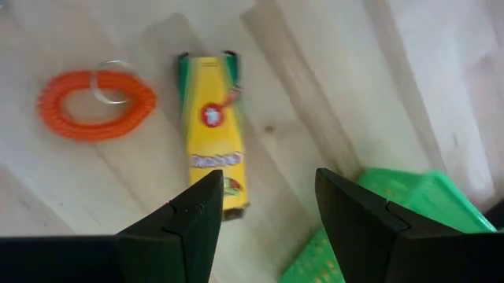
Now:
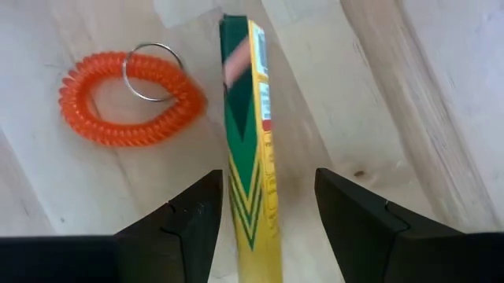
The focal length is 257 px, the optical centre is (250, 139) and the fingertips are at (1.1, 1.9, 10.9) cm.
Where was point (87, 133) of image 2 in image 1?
[70, 135]
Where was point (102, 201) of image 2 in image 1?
[90, 183]
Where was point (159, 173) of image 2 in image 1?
[132, 155]
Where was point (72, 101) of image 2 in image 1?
[51, 113]
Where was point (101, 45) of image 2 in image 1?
[66, 64]
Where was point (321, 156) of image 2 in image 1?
[244, 120]
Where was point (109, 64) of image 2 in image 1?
[78, 81]
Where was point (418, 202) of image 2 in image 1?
[308, 143]
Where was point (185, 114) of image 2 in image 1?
[146, 110]
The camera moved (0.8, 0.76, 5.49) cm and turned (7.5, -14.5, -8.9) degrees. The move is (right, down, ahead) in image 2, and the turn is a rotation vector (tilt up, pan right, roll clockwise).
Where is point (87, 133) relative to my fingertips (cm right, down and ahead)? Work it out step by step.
Match in image 1: (70, 135)
Lens distortion: small
Corrected for the turn = (70, 135) rotated by (-7.5, 14.5, 8.9) degrees = (154, 147)
Disparity in x = 154 - 87 = 67 px
Pixels from centre = 154 - 250 = -96 px
Depth = (focal length * move right - pixels from centre * move ahead) / disparity = (257 * 0.8 - (-96) * 5.49) / 67 = (205.6 - (-527.04)) / 67 = 732.64 / 67 = 10.9 cm
Right of the camera = (x - centre x) * depth / focal length = (87 - 250) * 10.9 / 257 = -6.9 cm
Down from the camera = (y - centre y) * depth / focal length = (133 - 139) * 10.9 / 257 = -0.3 cm
From the fingertips = (right, down, depth) - fingertips = (-6.9, -0.3, 10.9) - (1.1, 1.9, 10.9) = (-8.0, -2.2, 0.0) cm
Is that point where the fingertips would close? no
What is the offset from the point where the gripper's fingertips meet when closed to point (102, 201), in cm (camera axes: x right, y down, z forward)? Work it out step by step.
Match in image 1: (90, 183)
Lens distortion: small
Corrected for the turn = (90, 183) rotated by (-7.5, 14.5, 8.9) degrees = (160, 193)
Disparity in x = 160 - 102 = 58 px
Pixels from centre = 160 - 250 = -90 px
Depth = (focal length * move right - pixels from centre * move ahead) / disparity = (257 * 0.8 - (-90) * 5.49) / 58 = (205.6 - (-494.1)) / 58 = 699.7 / 58 = 12.1 cm
Right of the camera: about -7.1 cm
Down from the camera: about 3.0 cm
From the fingertips = (right, down, depth) - fingertips = (-7.1, 3.0, 12.1) - (1.1, 1.9, 10.9) = (-8.2, 1.1, 1.2) cm
Is that point where the fingertips would close? no
